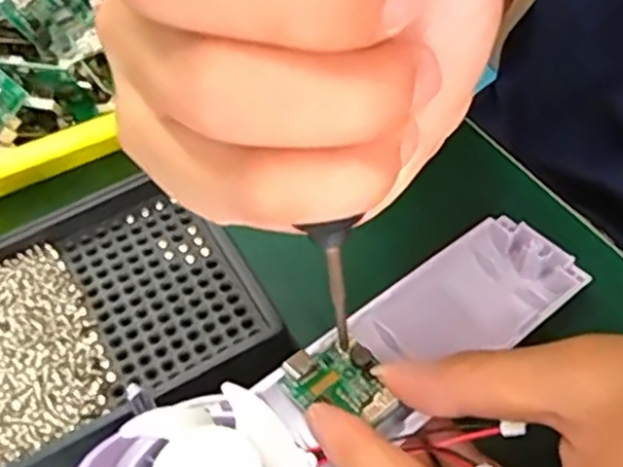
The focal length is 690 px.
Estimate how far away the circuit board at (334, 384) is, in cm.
20.7
